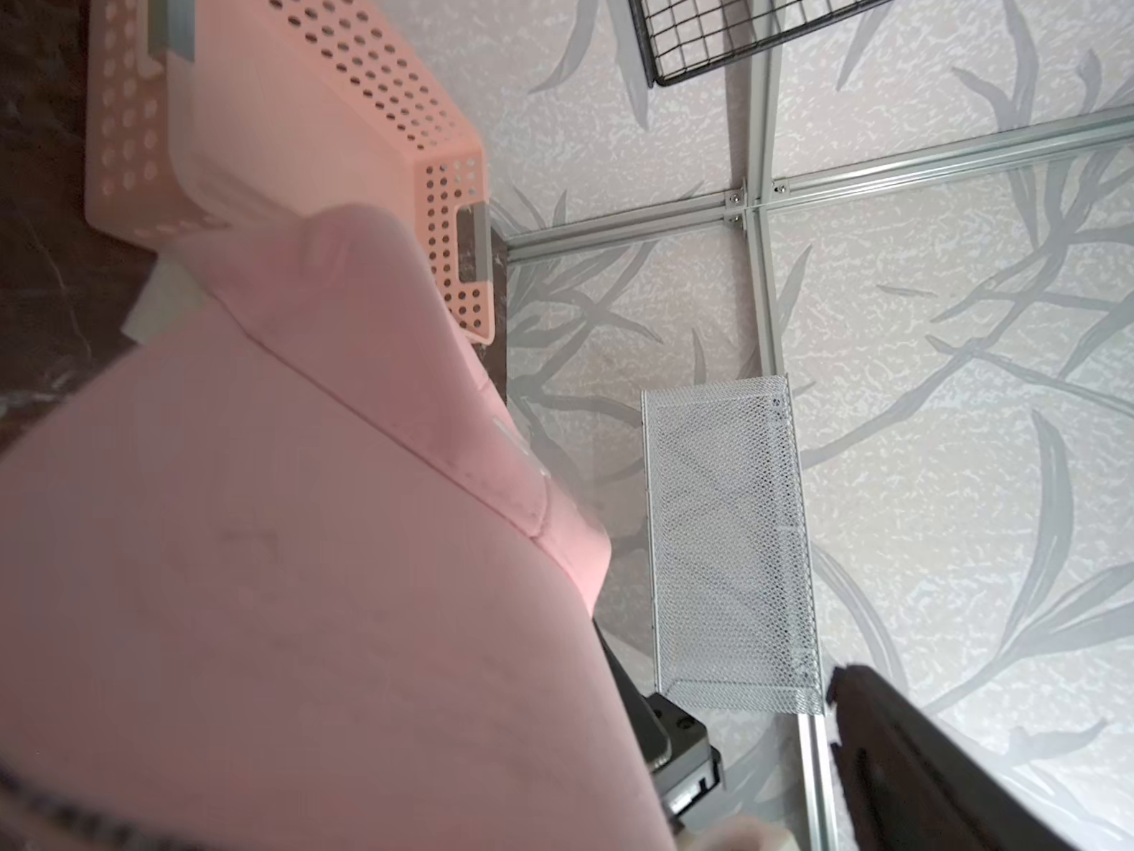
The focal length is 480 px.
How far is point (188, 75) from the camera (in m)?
0.224
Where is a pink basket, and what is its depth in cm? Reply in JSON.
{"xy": [268, 107], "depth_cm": 35.4}
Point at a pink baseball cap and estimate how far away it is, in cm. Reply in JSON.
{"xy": [383, 679], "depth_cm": 7.8}
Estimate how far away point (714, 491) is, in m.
0.661
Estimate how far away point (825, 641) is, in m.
0.613
